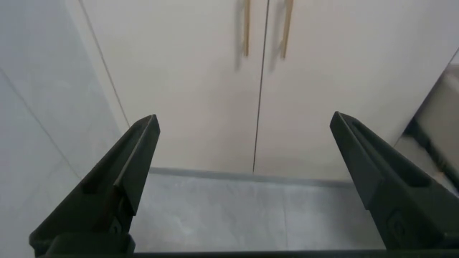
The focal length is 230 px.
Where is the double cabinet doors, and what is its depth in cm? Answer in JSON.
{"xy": [323, 93], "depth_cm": 57.4}
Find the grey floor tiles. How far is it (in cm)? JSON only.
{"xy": [237, 208], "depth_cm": 84.0}
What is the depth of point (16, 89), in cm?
41.1
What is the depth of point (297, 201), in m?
0.852
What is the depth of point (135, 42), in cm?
53.1
